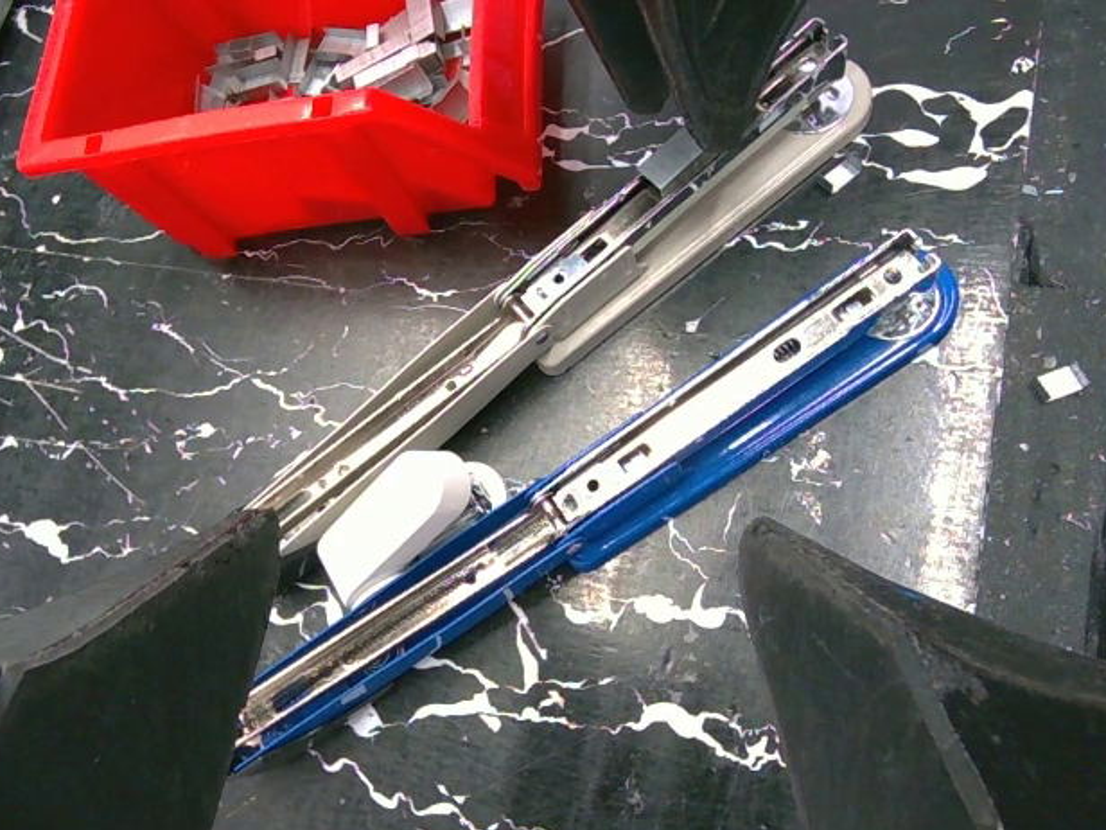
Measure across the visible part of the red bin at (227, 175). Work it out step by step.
Actual span ≈ 18.5 cm
Edge pixels: (24, 128), (539, 128)
Apparent span = 539 − 24 = 515 px
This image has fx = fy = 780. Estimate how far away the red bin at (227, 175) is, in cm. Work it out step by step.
Distance = focal length × actual span / apparent span = 780 × 18.5 / 515 = 28.0 cm
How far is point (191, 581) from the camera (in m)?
0.111
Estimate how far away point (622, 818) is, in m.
0.237
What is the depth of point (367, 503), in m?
0.244
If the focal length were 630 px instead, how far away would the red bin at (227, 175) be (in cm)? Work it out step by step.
Distance = focal length × actual span / apparent span = 630 × 18.5 / 515 = 22.6 cm
